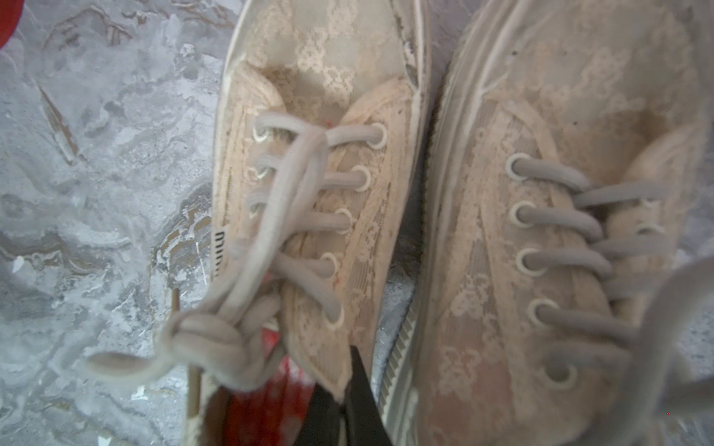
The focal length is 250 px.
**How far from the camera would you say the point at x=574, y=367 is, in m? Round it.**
0.07

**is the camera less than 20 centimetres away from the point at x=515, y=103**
yes

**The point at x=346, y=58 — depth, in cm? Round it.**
10

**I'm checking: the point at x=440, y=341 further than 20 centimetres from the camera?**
no

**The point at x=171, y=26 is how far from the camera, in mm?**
155

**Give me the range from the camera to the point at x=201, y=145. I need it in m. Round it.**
0.16

